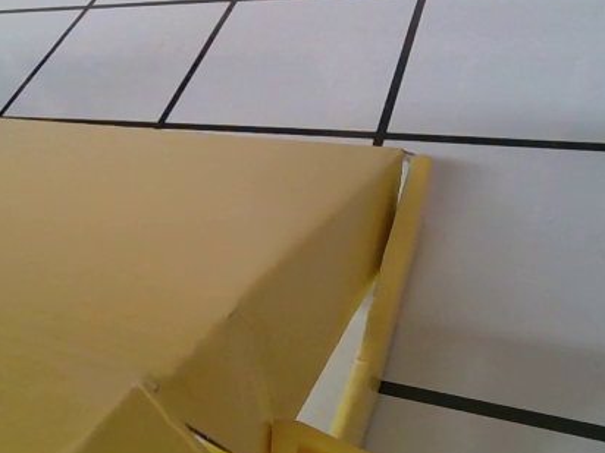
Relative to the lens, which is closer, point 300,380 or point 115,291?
point 115,291

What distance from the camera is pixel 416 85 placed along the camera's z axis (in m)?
0.242

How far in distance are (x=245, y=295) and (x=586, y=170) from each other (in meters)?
0.151

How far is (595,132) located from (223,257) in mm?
159

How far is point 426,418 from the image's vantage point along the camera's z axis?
15.5cm

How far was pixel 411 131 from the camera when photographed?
0.740 feet

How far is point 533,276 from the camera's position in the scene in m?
0.177

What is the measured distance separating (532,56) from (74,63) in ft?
0.744

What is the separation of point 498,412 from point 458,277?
1.70 inches

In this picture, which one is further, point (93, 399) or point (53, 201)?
point (53, 201)

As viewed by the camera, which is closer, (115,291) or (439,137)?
(115,291)

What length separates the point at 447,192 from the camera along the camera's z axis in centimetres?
20.3

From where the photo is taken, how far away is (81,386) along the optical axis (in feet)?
0.222

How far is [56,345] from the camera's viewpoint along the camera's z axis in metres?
0.076

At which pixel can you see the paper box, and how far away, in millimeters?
(52, 257), 103 millimeters

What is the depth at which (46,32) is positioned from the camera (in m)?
0.337

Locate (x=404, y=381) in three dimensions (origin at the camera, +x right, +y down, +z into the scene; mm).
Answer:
(28, 43, 162)

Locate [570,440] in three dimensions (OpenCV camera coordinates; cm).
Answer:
(6.6, 5.3, 14.6)
